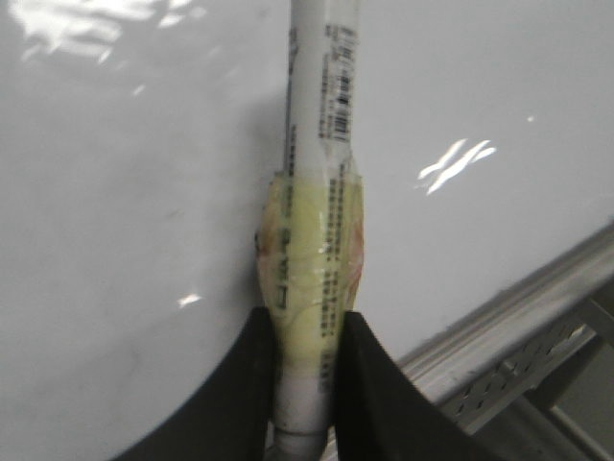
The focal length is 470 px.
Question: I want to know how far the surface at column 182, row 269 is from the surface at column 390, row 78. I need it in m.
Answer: About 0.092 m.

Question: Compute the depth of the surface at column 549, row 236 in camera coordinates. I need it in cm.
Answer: About 18.3 cm.

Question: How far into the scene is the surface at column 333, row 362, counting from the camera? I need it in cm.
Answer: About 10.3 cm.

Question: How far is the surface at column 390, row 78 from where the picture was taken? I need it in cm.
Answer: About 16.0 cm.

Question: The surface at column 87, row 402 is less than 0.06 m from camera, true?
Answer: No.

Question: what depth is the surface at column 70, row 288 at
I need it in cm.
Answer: About 12.4 cm.

